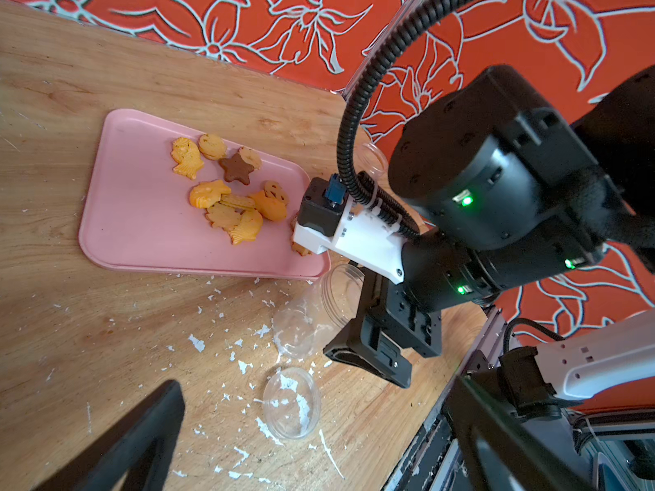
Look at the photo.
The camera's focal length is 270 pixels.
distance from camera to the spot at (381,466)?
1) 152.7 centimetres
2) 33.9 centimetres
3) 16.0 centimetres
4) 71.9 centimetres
2
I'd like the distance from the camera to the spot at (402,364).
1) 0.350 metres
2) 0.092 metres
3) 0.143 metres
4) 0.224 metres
4
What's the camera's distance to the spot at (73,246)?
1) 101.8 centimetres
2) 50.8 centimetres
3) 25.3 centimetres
3
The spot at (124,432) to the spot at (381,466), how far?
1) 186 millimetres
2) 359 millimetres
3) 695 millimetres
2
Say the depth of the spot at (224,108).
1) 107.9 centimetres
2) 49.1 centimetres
2
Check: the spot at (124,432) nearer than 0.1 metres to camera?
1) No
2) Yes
2
